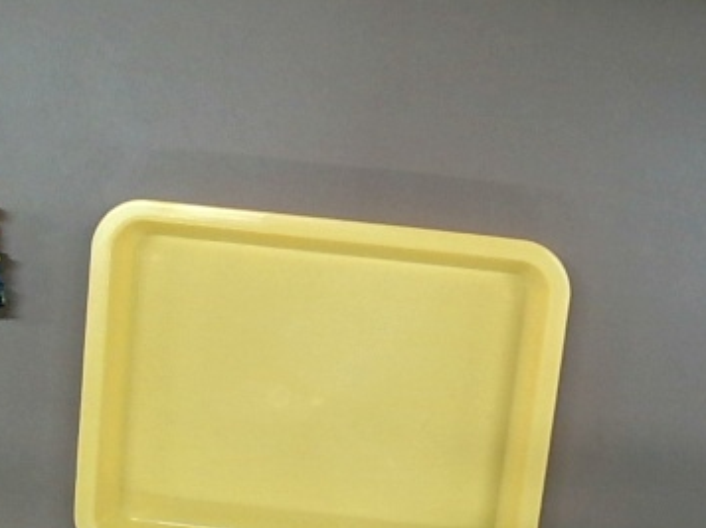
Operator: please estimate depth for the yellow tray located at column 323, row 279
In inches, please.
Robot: Roughly 21.9 in from the viewpoint.
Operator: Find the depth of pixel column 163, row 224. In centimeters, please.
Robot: 54.2 cm or so.
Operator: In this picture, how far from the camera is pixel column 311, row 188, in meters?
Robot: The camera is 0.555 m from pixel column 311, row 188.
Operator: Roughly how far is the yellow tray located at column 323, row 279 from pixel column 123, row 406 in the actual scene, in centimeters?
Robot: It comes to 17.6 cm.
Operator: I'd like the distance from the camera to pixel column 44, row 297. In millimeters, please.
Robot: That's 564 mm.
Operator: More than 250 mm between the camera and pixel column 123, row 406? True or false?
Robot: True.
